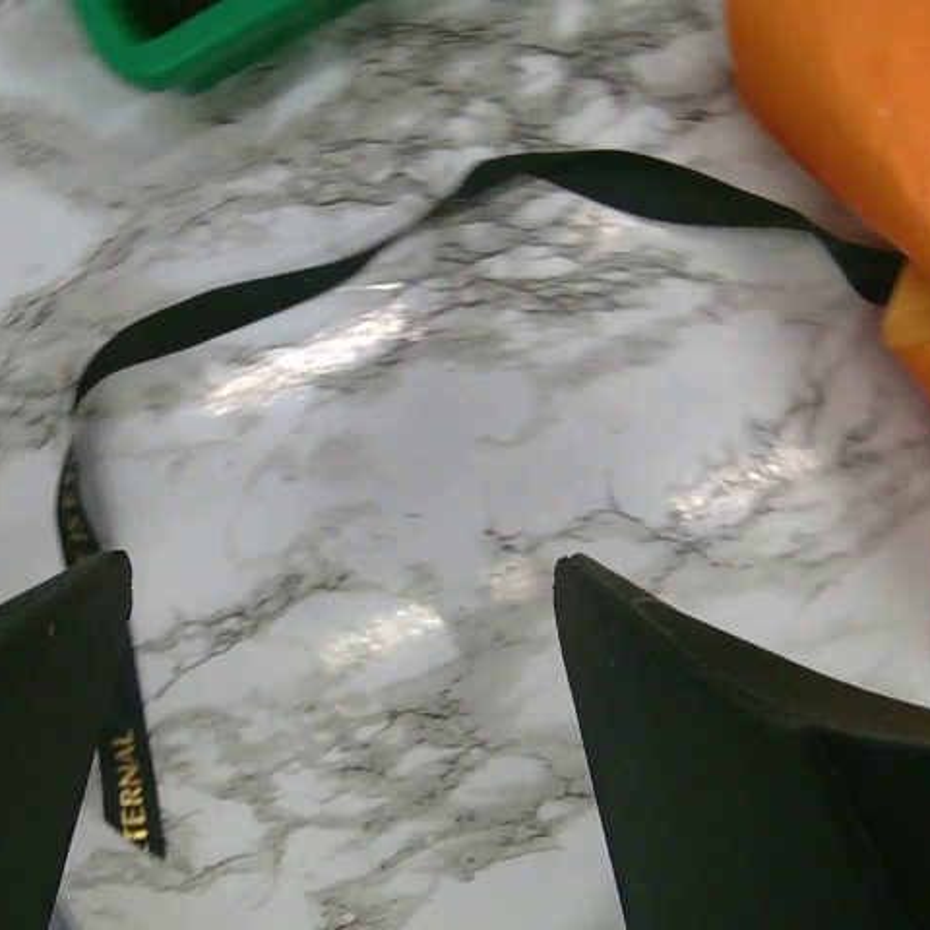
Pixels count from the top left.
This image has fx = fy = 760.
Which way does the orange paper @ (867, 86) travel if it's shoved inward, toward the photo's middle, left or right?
left
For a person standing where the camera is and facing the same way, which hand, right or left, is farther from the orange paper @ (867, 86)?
left
